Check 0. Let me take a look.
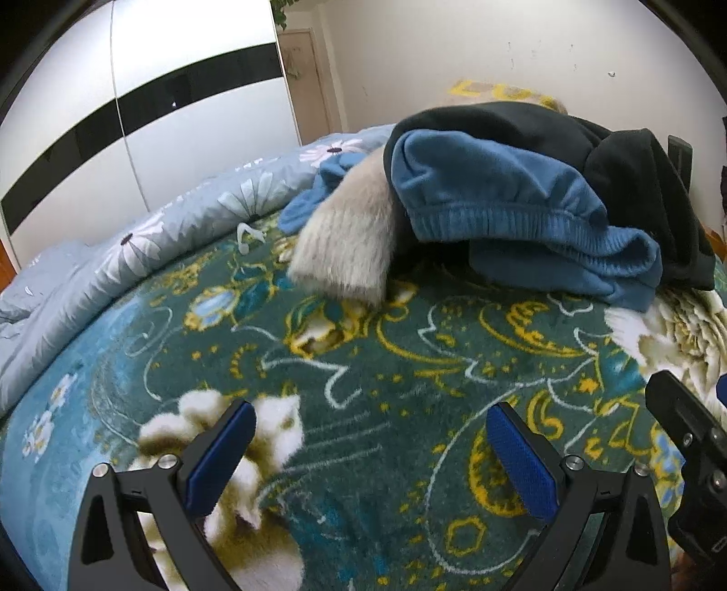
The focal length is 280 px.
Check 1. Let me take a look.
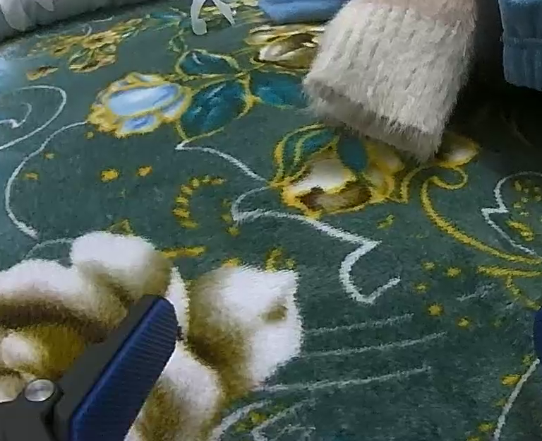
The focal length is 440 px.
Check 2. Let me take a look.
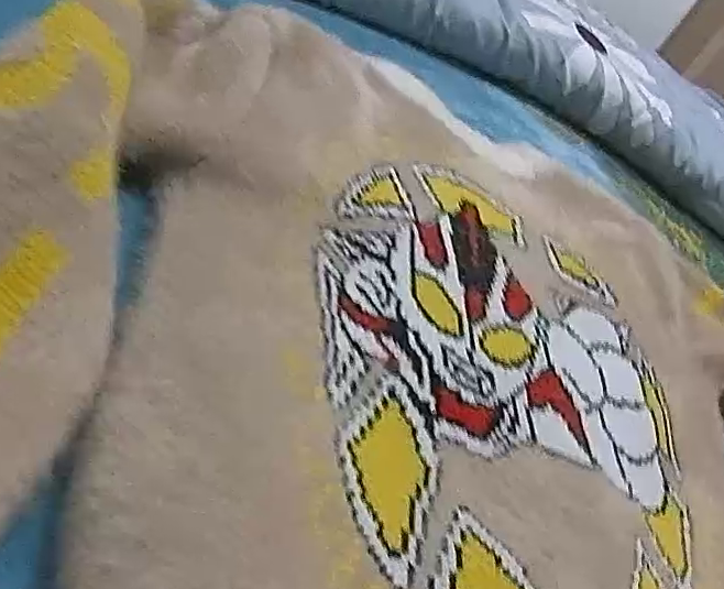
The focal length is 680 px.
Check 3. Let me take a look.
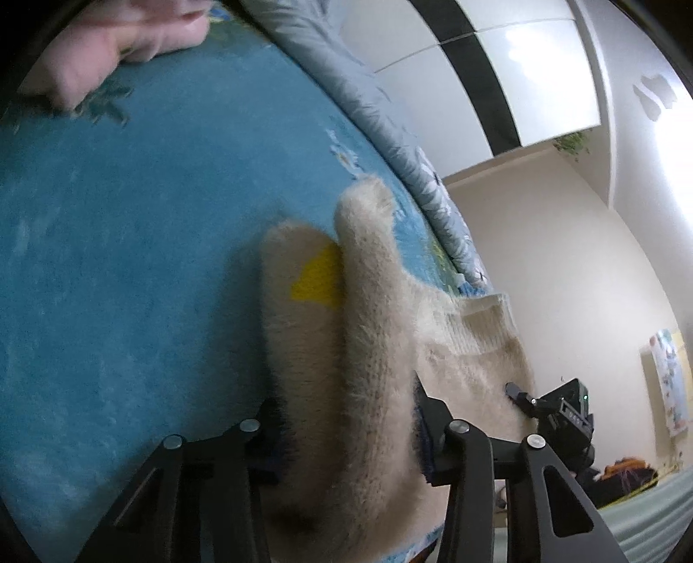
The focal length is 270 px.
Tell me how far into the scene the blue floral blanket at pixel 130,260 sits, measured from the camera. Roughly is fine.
3 inches.

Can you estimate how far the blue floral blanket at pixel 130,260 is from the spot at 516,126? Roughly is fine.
87 inches.

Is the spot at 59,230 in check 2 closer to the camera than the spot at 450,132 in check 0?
No.

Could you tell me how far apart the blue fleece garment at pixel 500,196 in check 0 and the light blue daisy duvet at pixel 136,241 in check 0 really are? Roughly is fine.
21 inches.

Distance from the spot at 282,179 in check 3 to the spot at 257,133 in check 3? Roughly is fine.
2 inches.

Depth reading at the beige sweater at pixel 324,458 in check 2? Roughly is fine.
8 inches.

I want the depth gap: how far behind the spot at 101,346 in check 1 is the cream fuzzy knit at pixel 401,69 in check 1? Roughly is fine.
3 inches.

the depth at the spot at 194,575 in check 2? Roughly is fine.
6 inches.

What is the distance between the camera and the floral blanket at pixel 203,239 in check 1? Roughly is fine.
7 inches.

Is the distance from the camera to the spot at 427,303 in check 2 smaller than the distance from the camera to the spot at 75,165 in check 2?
No.

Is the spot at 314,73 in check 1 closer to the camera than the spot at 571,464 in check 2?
Yes.

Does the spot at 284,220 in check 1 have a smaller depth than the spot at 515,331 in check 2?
Yes.

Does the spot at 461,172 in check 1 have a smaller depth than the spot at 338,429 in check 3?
No.

